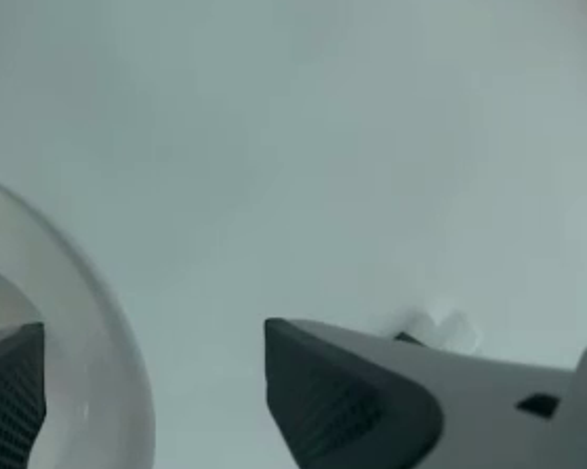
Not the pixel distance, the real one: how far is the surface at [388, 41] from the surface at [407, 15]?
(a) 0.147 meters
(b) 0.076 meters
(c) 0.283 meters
(b)
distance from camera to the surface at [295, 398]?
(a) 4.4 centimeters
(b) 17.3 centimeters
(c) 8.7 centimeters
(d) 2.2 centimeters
(c)
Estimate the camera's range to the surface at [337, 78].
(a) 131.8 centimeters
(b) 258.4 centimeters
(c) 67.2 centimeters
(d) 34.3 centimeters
(d)
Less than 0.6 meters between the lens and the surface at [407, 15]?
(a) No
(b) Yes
(b)
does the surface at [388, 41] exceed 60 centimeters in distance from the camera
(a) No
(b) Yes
(a)
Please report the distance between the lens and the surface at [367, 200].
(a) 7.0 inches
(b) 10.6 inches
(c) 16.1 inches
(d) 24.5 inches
(c)
